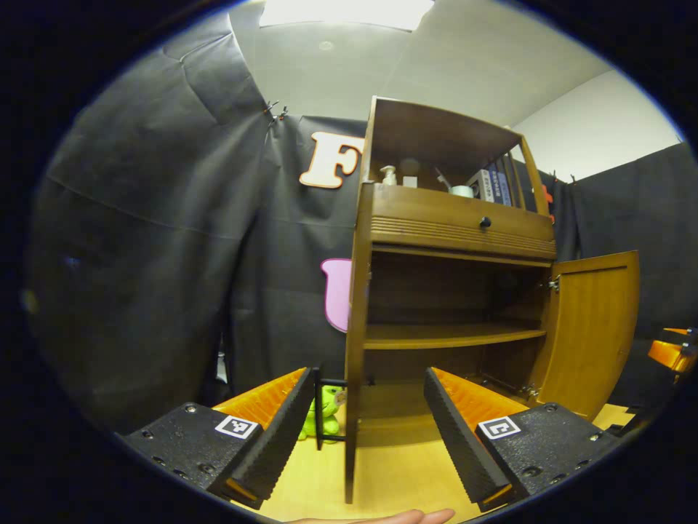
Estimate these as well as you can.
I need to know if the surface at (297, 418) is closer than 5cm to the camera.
Nope.
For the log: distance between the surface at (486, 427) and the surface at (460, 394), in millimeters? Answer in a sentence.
The surface at (460, 394) lies at a distance from the surface at (486, 427) of about 45mm.
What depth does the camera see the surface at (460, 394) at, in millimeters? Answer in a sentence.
The camera sees the surface at (460, 394) at a depth of 101mm.
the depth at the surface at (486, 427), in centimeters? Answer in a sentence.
In this image, the depth of the surface at (486, 427) is roughly 5.8cm.
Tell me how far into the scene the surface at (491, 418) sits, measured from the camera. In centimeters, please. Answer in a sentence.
Looking through the camera, the surface at (491, 418) is about 7.0cm away.
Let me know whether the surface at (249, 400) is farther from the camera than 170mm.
Nope.
